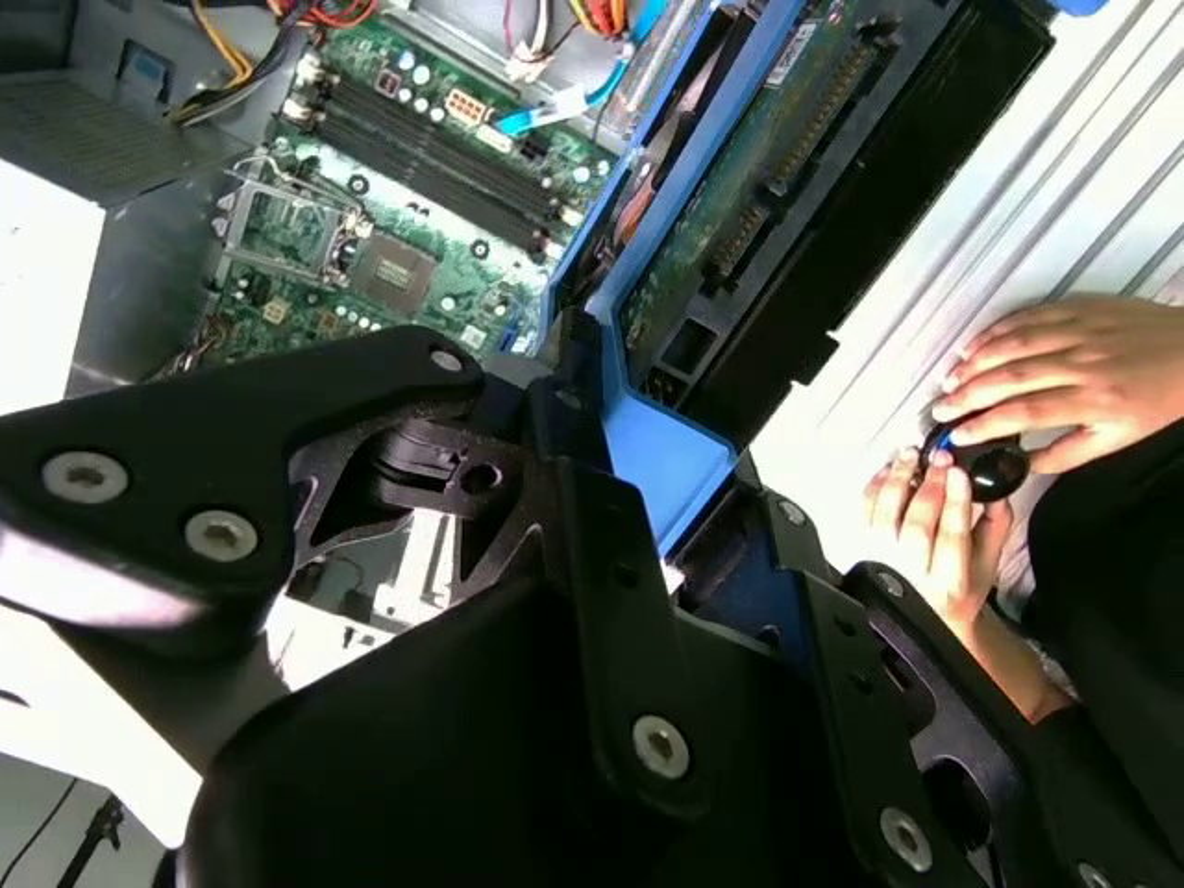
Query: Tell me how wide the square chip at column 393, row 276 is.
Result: It's about 4.0 centimetres across.
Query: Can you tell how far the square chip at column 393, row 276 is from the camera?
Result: 42.8 centimetres from the camera.
